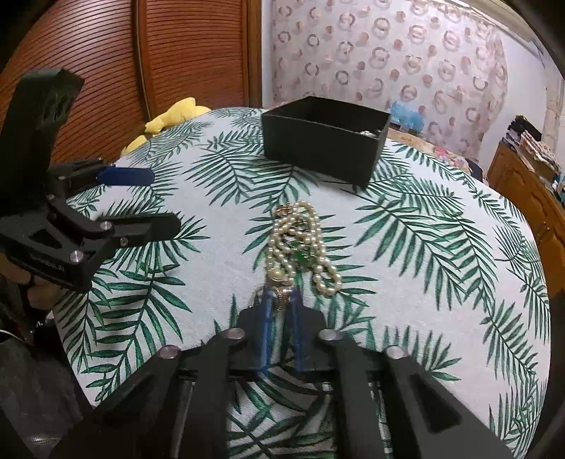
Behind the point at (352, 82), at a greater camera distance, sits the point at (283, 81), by 0.31 m.
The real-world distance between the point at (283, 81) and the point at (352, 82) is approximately 0.74 m.
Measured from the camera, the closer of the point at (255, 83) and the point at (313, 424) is the point at (313, 424).
